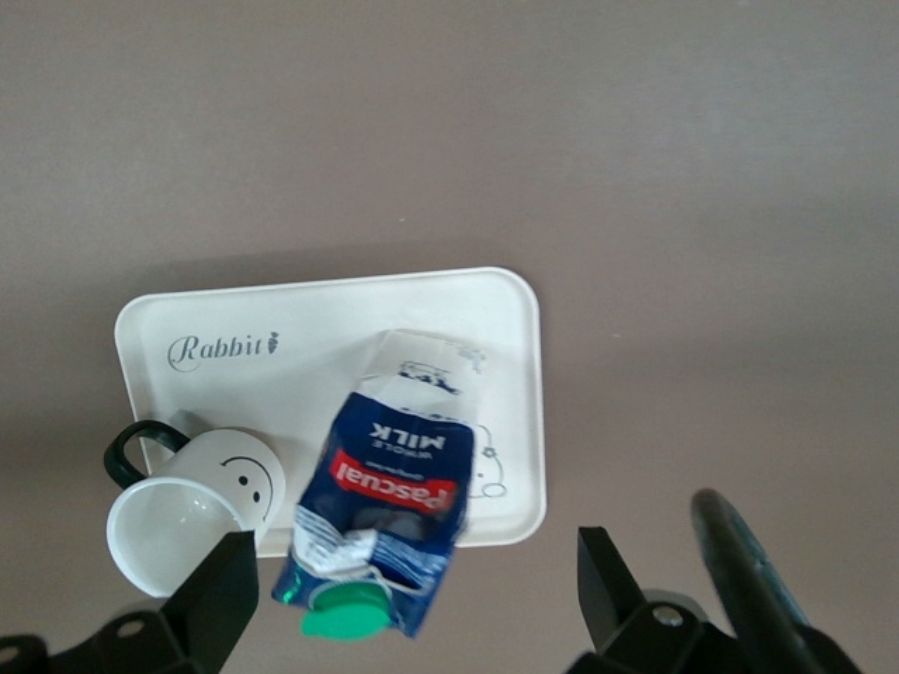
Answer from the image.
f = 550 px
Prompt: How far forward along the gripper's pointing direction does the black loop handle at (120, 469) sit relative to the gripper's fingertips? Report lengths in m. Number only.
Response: 0.183

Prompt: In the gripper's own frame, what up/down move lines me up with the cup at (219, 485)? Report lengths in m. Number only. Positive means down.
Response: +0.055

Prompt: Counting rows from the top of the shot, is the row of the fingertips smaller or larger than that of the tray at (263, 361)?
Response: larger

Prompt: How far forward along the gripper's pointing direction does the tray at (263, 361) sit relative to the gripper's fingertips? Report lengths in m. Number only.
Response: 0.246

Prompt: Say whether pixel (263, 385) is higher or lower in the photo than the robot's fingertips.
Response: higher

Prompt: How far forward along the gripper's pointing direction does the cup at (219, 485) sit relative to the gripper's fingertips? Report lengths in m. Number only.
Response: 0.180

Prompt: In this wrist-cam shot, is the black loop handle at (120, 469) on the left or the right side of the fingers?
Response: left

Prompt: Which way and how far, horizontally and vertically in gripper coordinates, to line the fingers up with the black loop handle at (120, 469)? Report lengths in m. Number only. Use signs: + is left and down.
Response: [+0.203, +0.046]

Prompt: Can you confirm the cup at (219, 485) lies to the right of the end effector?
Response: no

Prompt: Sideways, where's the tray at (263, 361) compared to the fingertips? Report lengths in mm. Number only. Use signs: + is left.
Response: +128

